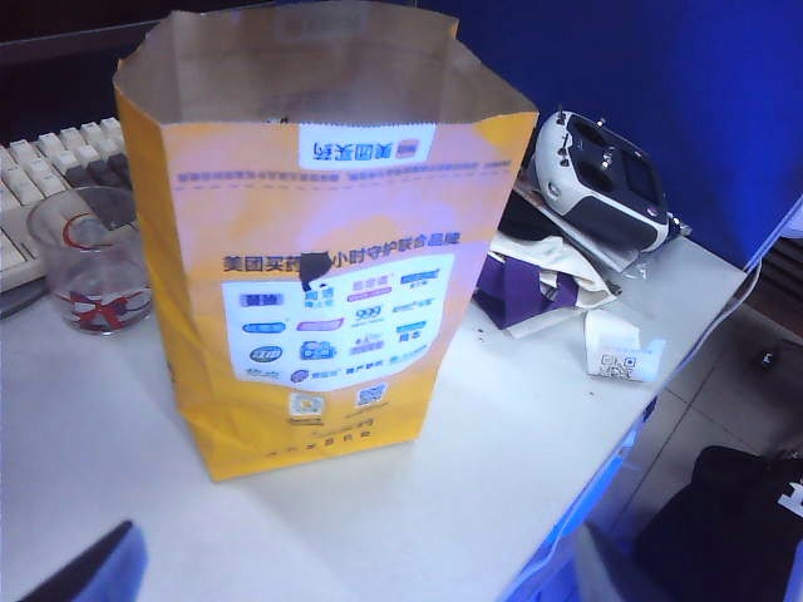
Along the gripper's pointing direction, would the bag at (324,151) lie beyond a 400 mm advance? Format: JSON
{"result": false}
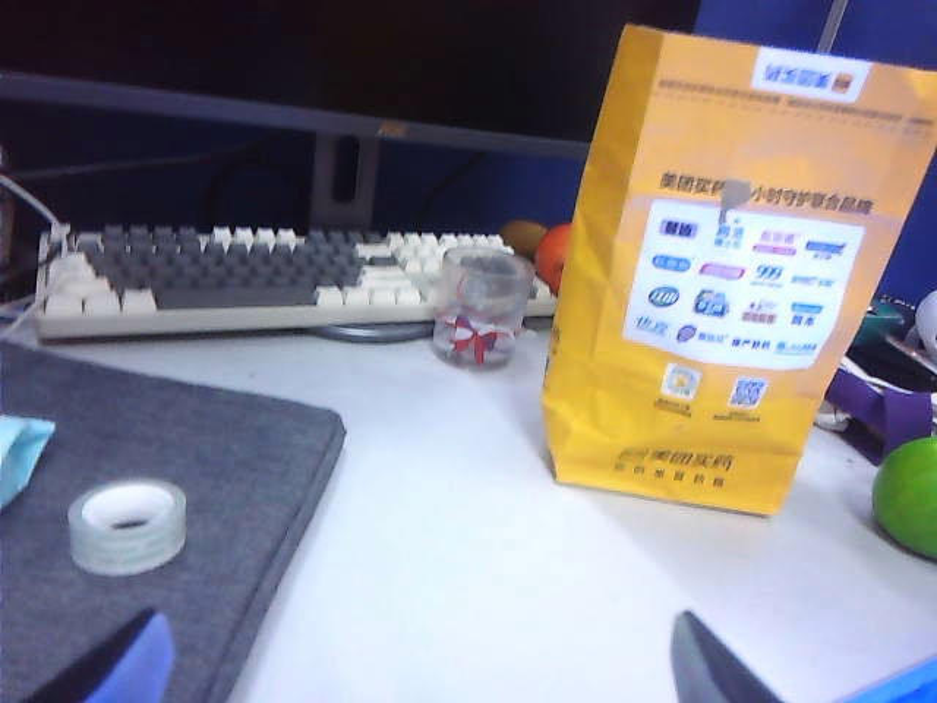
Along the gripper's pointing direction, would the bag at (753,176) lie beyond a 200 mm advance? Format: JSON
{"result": true}
